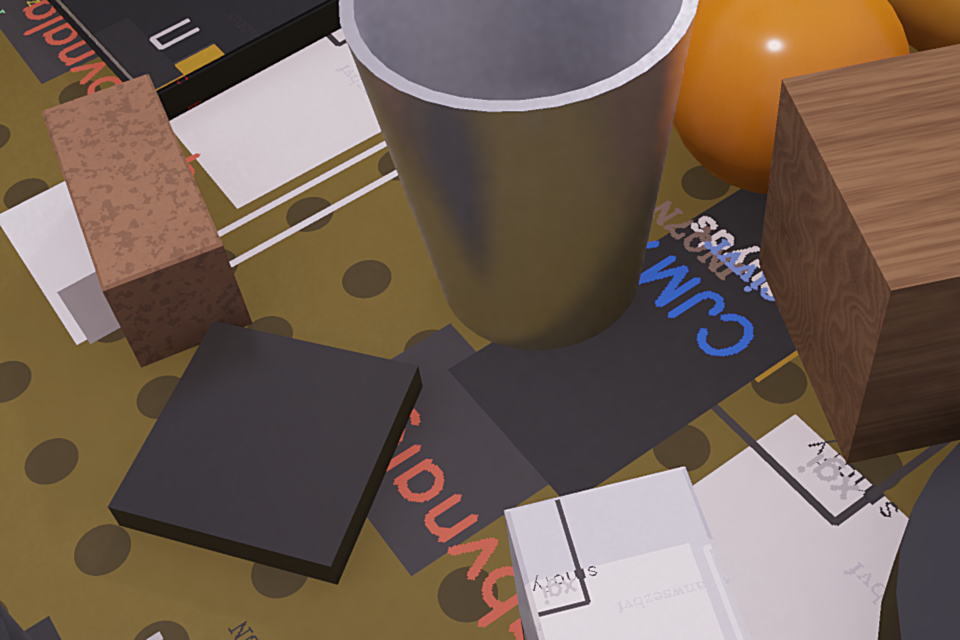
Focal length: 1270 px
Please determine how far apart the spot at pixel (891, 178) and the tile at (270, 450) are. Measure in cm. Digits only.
15.0

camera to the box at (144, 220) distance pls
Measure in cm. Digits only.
31.3

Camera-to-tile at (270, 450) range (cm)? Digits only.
29.5

